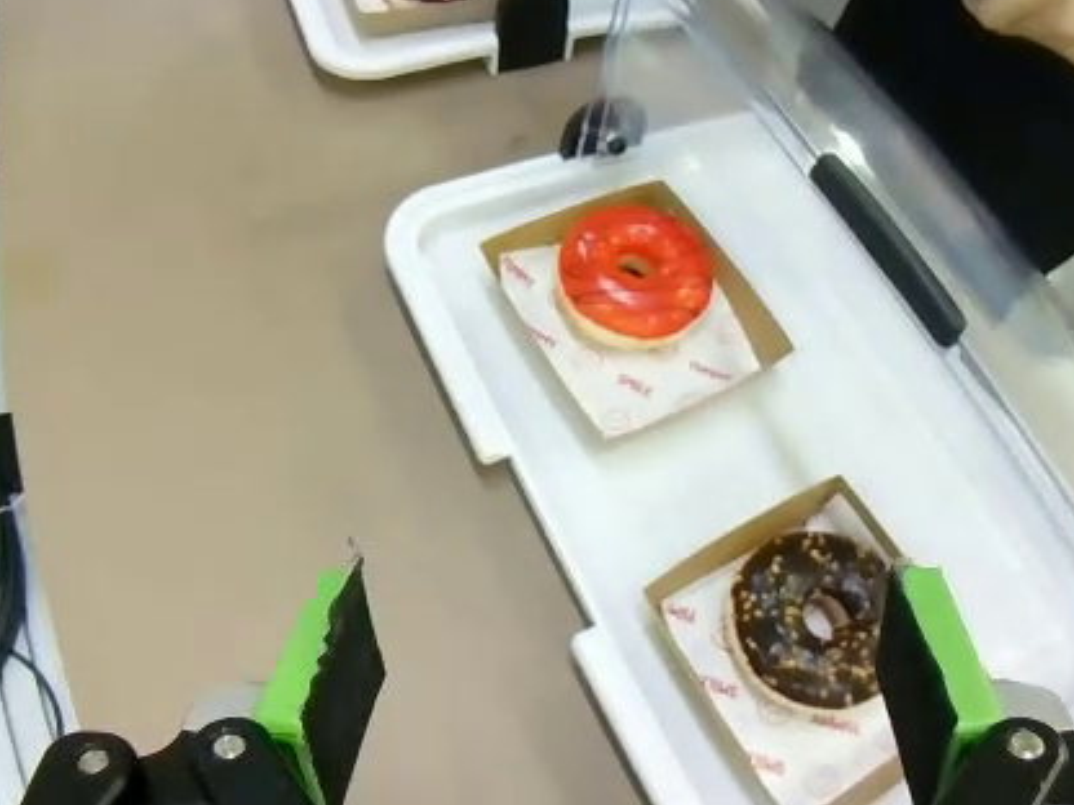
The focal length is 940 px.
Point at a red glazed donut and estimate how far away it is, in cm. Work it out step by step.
Position in the image: (638, 282)
Endpoints: (558, 276), (711, 276)
Size in the image = 711 - 558 = 153 px
Physical size ≈ 8.7 cm
Distance = focal length · physical size / size in the image = 940 · 8.7 / 153 = 53.5 cm
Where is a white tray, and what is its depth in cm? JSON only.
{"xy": [868, 401], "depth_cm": 54.0}
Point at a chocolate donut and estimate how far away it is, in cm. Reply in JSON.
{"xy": [799, 574], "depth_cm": 43.9}
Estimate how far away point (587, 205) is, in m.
0.556
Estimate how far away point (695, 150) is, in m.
0.618
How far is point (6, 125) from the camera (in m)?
0.566
